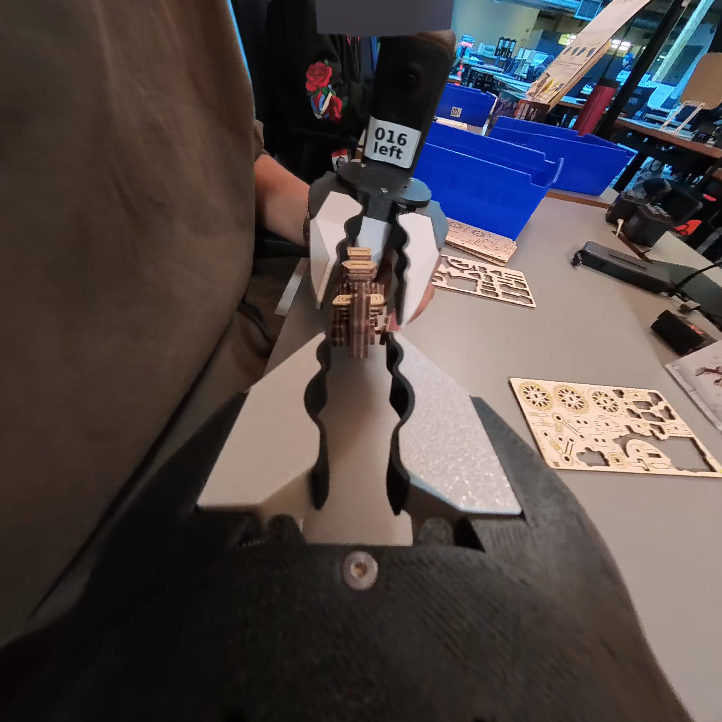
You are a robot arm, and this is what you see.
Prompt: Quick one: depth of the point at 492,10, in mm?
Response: 4374 millimetres

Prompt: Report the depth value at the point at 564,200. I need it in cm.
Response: 76 centimetres

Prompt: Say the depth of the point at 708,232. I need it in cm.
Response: 193 centimetres

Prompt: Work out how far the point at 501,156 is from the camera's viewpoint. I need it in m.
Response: 0.62 metres

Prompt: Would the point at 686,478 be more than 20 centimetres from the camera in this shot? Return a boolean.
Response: true

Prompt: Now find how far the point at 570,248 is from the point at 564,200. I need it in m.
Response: 0.31 metres

